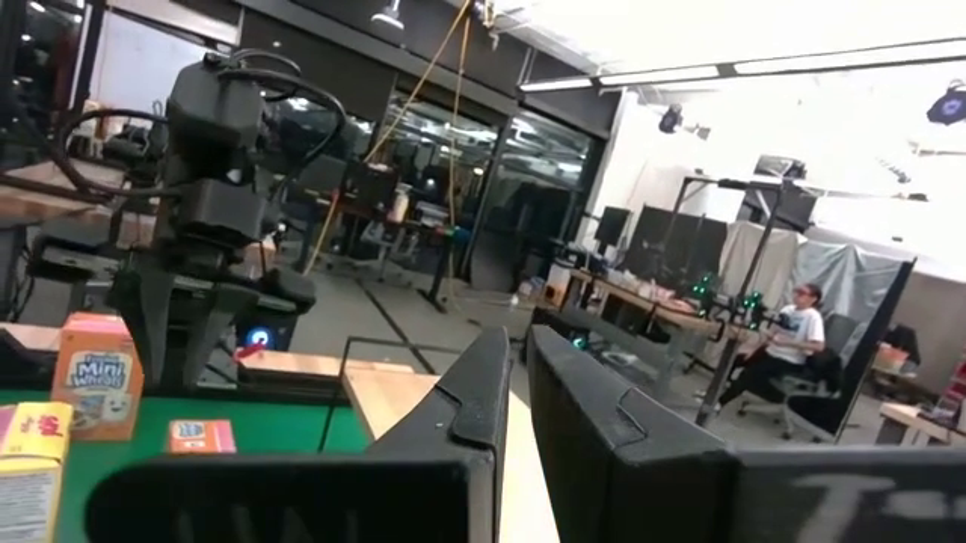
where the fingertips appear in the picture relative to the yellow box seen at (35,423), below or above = above
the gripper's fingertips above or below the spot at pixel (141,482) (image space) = above
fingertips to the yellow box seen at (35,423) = 12.0 inches to the left, then 5.9 inches down, then 6.7 inches forward
